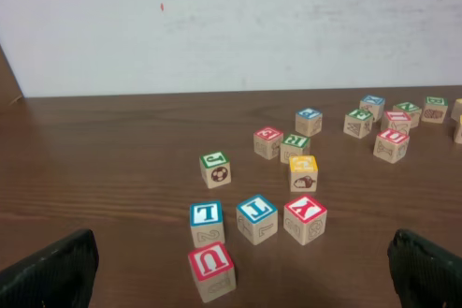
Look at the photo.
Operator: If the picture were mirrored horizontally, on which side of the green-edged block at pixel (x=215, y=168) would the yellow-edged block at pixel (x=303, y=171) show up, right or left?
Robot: Left.
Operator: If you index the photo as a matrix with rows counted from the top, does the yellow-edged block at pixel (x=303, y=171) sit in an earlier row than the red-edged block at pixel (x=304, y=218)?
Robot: Yes.
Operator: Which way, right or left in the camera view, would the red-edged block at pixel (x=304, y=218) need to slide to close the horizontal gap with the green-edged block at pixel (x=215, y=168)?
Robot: Left.
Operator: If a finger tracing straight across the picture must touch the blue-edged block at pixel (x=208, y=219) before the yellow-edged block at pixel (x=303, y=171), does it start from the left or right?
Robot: Left.
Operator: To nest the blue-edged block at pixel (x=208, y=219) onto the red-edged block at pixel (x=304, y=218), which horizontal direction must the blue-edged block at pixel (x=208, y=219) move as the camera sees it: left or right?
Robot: Right.
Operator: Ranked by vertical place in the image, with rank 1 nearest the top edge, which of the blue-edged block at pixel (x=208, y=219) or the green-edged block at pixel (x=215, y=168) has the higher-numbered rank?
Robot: The blue-edged block.
